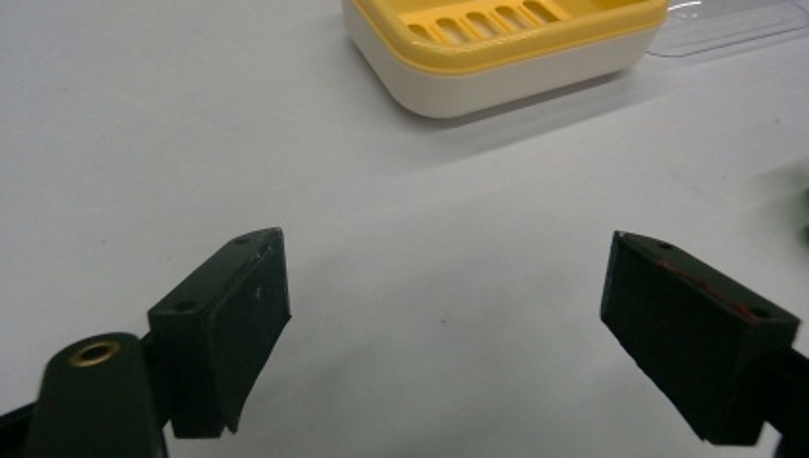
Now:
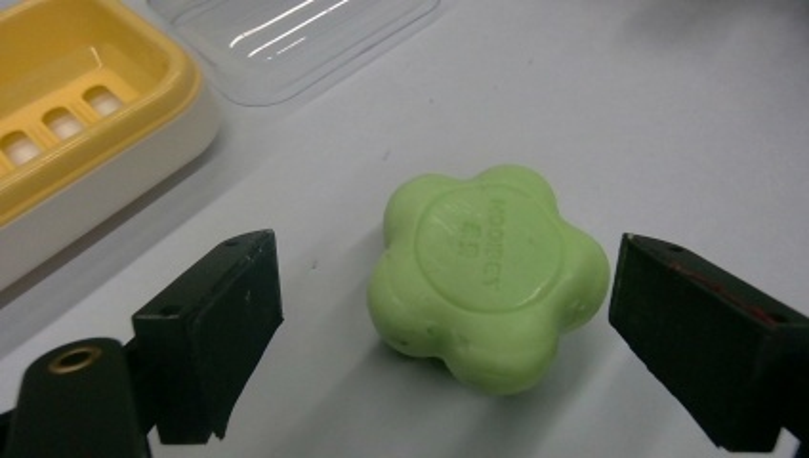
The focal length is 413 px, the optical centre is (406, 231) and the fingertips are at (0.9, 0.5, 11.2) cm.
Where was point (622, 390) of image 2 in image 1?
out of view
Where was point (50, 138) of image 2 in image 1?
[507, 25]
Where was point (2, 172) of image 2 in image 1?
[475, 38]
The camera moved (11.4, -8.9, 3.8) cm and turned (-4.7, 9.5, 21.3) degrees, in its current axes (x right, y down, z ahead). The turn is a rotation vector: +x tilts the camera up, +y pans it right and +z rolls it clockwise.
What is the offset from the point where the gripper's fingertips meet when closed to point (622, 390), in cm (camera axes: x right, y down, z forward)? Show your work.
Same point in image 1: out of view, so can't triangulate
Depth by eye ≈ 12.1 cm
Right of the camera = (x - centre x) · depth / focal length = (622 - 406) · 12.1 / 413 = 6.3 cm
Down from the camera = (y - centre y) · depth / focal length = (390 - 231) · 12.1 / 413 = 4.7 cm
From the fingertips = (right, down, depth) - fingertips = (6.3, 4.7, 12.1) - (0.9, 0.5, 11.2) = (5.4, 4.2, 0.9) cm
Between the fingers? no
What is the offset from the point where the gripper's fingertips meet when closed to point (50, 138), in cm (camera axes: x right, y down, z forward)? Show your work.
Same point in image 1: (507, 25)
Lens distortion: small
Without the rotation = (507, 25) rotated by (4.7, -9.5, -21.3) degrees = (351, -27)
Parallax in x = 351 - 50 = 301 px
Pixels from centre = 351 - 406 = -55 px
Depth = (focal length · move right - pixels from centre · move ahead) / parallax = (413 · 11.4 - (-55) · 3.8) / 301 = (4708.2 - (-209)) / 301 = 4917.2 / 301 = 16.3 cm
Right of the camera ≈ -14.2 cm
Down from the camera ≈ -3.7 cm
From the fingertips = (right, down, depth) - fingertips = (-14.2, -3.7, 16.3) - (0.9, 0.5, 11.2) = (-15.1, -4.2, 5.1) cm
Between the fingers? no
